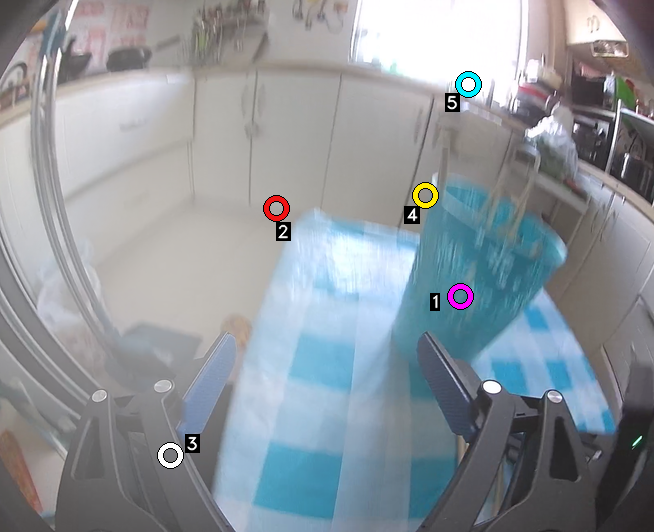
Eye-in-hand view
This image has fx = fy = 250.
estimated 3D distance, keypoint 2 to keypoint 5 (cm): 137.1
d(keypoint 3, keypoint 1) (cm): 17.7
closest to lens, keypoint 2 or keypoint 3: keypoint 3
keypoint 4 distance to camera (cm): 97.7
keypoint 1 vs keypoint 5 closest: keypoint 1
